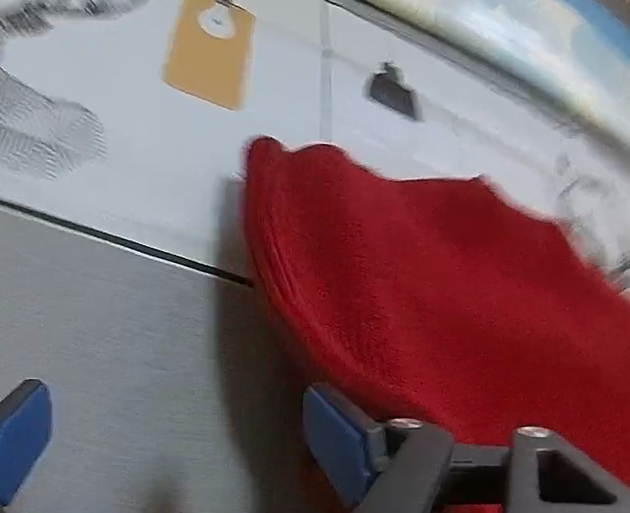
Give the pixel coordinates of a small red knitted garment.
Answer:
[467, 307]

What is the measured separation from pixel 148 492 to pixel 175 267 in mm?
125

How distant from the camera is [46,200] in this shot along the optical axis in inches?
11.72

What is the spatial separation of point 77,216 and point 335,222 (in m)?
0.145

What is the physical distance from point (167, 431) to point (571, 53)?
788mm

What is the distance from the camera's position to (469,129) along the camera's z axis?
54.5cm

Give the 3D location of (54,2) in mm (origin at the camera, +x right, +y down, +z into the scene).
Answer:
(-178, -183, 361)

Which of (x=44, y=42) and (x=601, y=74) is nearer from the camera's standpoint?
(x=44, y=42)

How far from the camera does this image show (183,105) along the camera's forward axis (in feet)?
1.241

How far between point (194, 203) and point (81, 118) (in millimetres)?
88

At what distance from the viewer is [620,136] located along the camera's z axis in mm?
735

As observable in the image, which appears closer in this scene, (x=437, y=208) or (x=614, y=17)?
(x=437, y=208)

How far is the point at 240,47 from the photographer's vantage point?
1.419 feet

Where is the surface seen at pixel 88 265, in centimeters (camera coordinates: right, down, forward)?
(-11.9, 0.5, 29.6)

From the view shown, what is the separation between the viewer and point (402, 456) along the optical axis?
3.66 inches

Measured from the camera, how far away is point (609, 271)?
22.71 inches

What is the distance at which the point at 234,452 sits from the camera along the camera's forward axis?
0.295 m

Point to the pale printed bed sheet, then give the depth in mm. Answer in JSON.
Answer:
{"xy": [71, 22], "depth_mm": 361}
